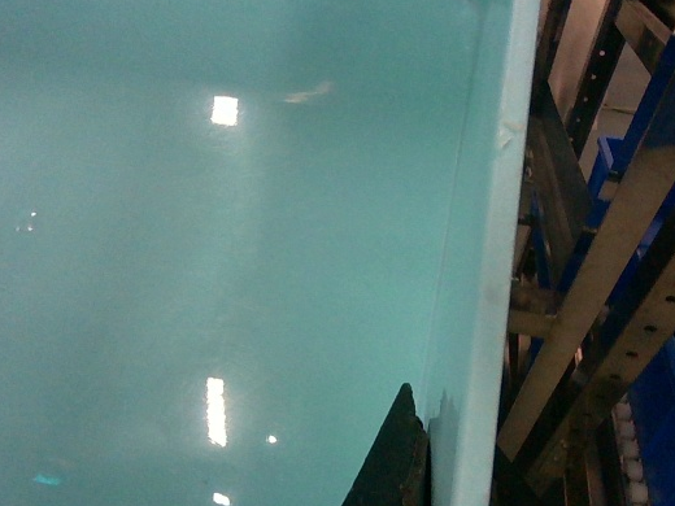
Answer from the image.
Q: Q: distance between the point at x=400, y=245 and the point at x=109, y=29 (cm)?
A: 14.2
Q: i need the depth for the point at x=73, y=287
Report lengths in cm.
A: 19.0
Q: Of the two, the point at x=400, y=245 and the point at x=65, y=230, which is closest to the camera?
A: point at x=400, y=245
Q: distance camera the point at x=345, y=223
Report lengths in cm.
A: 17.3
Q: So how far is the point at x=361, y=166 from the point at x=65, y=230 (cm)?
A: 10.9
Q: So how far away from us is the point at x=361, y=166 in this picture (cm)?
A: 17.6
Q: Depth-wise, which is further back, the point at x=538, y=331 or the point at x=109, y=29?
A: point at x=538, y=331
